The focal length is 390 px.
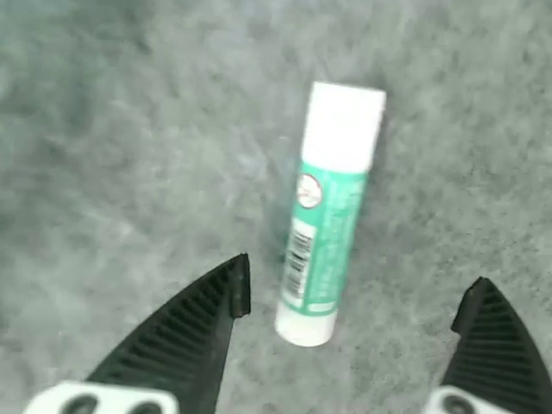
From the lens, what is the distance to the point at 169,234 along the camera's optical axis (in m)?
0.13

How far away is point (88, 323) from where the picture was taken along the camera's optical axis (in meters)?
0.14

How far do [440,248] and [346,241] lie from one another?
0.04 meters

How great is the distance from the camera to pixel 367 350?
15.0cm

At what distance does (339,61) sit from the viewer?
114 millimetres

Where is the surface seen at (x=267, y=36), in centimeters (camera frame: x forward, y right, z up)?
(11.1, -0.5, 4.8)

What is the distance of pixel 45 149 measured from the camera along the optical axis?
4.56 inches

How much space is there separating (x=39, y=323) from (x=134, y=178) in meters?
0.06

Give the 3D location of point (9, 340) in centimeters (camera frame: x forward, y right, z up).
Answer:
(13.7, -9.7, -4.7)

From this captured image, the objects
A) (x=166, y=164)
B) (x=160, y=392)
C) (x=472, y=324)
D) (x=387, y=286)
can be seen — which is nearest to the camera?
(x=160, y=392)

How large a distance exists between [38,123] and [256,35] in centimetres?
6.8

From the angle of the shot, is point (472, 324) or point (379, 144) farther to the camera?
point (379, 144)

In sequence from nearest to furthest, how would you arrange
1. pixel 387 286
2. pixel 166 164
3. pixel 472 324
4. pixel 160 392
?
pixel 160 392 → pixel 472 324 → pixel 166 164 → pixel 387 286

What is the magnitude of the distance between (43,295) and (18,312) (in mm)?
12

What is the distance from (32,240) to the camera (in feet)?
0.41

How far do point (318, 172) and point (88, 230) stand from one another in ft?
0.25

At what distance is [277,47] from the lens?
4.39 inches

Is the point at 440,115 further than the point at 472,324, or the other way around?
the point at 440,115

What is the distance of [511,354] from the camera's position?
0.09m

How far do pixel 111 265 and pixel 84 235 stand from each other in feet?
0.04

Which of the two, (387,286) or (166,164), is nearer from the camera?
(166,164)

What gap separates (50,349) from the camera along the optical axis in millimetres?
139

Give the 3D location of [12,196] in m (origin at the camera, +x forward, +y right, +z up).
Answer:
(0.120, -0.084, 0.003)
